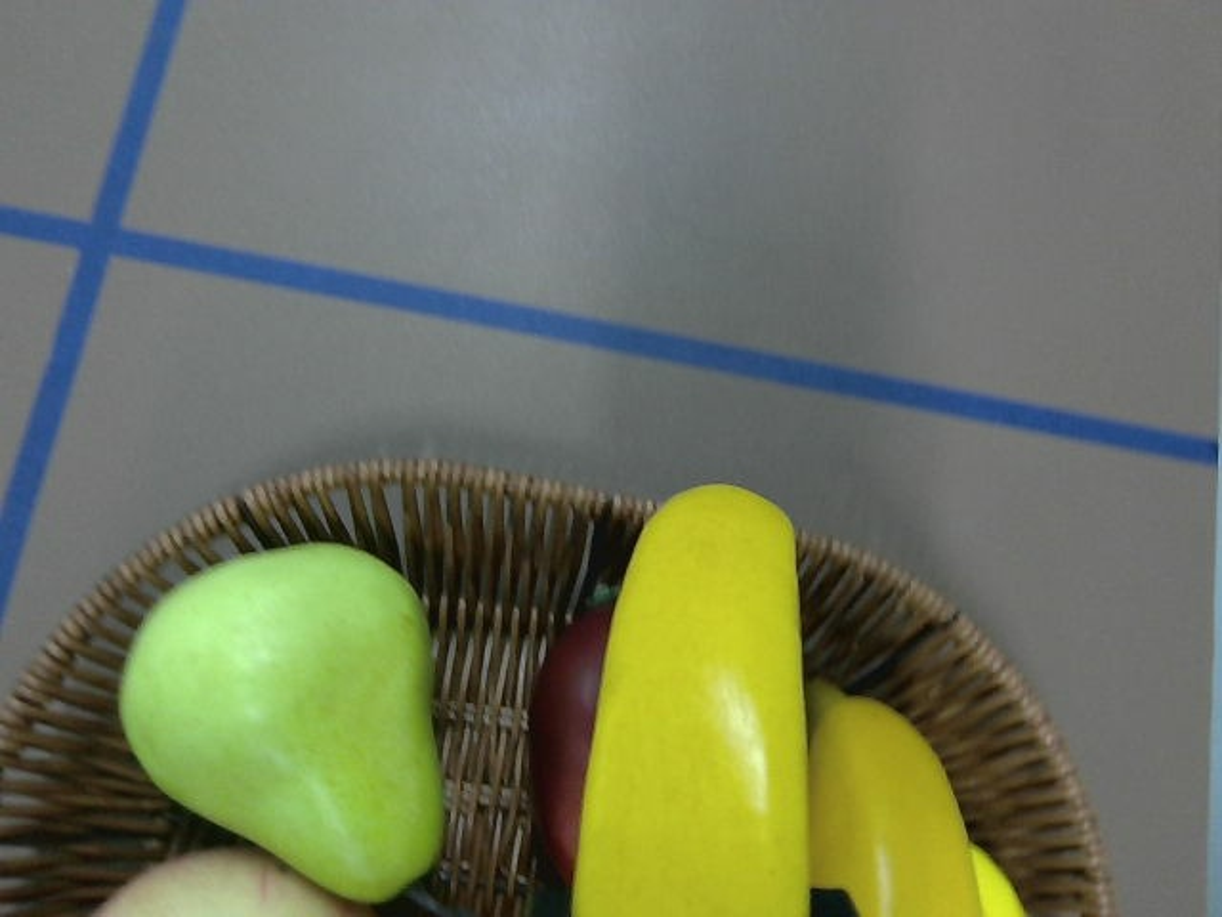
what depth is the basket near (476, 509) at
(Unit: centimeters) Number only.
=> 25.5
Depth reading at the banana near (695, 728)? (Unit: centimeters) Number only.
=> 15.1
what depth is the green pear near (285, 707) at
(Unit: centimeters) Number only.
=> 20.6
how wide the green pear near (285, 707) is? (Unit: centimeters) Number only.
=> 7.3
Quick check: how far is the green pear near (285, 707) from the banana near (695, 728)? (Unit: centimeters) Number only.
=> 10.7
